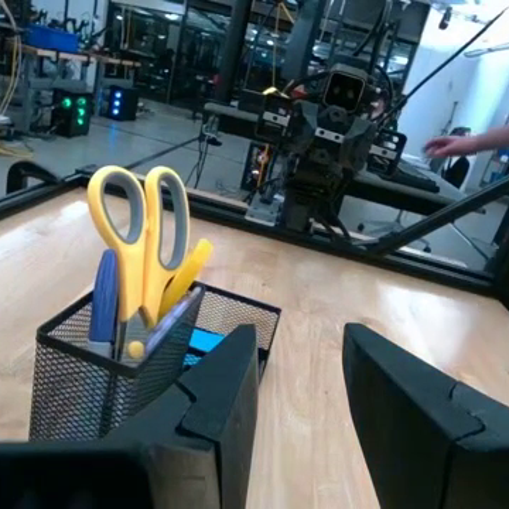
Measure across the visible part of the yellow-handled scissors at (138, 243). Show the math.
Physical size ≈ 8.0 cm
Endpoints: (138, 180), (138, 313)
Apparent size = 313 − 180 = 133 px
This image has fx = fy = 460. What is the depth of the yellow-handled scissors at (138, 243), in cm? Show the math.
Distance from the camera = focal length × physical size ÷ apparent size = 460 × 8.0 ÷ 133 = 27.7 cm
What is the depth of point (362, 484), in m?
0.31
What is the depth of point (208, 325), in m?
0.43
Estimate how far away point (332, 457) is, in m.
0.33
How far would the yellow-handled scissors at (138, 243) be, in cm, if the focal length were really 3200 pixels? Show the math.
Distance from the camera = focal length × physical size ÷ apparent size = 3200 × 8.0 ÷ 133 = 192.5 cm
